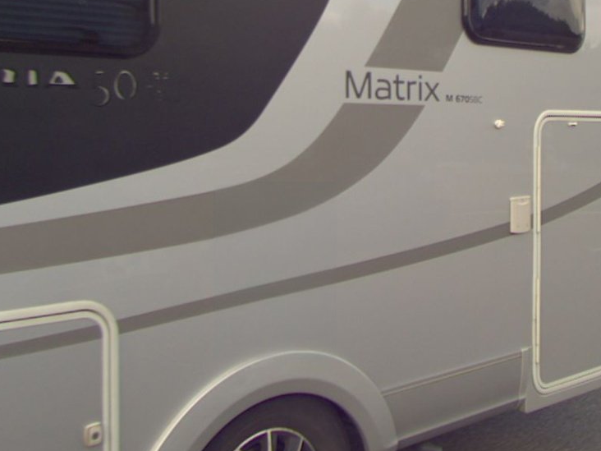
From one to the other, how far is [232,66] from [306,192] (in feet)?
1.56

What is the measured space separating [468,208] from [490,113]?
0.37 meters

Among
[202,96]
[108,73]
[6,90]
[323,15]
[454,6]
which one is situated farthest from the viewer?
[454,6]

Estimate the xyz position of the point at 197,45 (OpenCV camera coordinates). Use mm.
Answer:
(-299, -508, 2378)

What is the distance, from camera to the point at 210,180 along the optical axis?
96.1 inches

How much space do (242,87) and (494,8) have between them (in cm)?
120

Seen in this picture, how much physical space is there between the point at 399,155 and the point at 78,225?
120 cm

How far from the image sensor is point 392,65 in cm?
282

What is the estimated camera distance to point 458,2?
2.98 metres

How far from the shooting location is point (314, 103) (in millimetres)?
2663

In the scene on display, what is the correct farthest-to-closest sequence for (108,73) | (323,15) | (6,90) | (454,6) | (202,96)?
(454,6), (323,15), (202,96), (108,73), (6,90)

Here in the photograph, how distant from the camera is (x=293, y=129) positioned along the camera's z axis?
2625 millimetres

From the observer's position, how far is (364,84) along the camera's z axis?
109 inches

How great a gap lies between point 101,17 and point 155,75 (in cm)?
27

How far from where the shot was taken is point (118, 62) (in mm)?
2280

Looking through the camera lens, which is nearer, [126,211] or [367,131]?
[126,211]

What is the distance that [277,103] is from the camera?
101 inches

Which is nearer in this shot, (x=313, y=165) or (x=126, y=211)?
(x=126, y=211)

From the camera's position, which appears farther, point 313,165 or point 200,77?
point 313,165

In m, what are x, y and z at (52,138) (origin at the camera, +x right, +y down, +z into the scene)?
(-0.64, -0.22, 2.16)

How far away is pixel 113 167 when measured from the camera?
216 centimetres

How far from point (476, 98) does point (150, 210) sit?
1405 mm

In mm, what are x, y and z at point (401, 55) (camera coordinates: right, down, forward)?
(357, -579, 2828)
